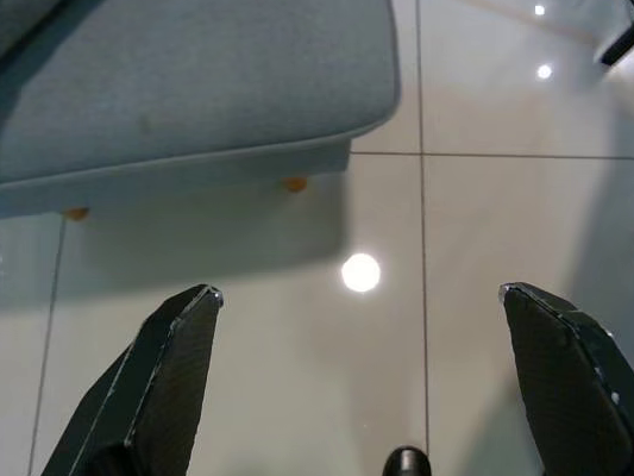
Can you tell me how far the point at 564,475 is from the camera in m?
0.081

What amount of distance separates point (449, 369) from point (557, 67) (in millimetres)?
559

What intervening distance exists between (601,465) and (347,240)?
0.718m

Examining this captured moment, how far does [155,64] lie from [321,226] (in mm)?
426

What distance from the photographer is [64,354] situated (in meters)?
0.762

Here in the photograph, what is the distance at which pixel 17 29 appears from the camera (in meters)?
0.378

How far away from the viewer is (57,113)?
1.375 ft

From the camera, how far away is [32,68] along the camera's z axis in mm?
421

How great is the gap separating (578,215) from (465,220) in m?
0.197

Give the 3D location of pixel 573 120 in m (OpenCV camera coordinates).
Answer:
(0.443, -0.202, 0.838)

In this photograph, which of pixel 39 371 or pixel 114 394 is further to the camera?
pixel 39 371

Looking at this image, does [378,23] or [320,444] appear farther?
[320,444]

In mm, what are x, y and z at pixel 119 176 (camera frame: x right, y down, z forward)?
(-190, -59, 476)

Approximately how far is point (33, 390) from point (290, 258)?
44.0cm

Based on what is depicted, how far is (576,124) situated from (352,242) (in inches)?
17.42

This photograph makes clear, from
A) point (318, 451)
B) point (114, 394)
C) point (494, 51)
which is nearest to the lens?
point (114, 394)

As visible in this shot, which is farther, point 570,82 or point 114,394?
point 570,82

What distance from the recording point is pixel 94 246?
806mm

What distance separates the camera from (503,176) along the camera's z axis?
820 millimetres

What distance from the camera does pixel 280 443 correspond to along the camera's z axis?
70.4cm

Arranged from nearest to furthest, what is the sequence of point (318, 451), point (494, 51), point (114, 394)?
1. point (114, 394)
2. point (318, 451)
3. point (494, 51)

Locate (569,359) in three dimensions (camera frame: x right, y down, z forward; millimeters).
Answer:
(43, 21, 81)

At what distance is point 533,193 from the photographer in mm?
817
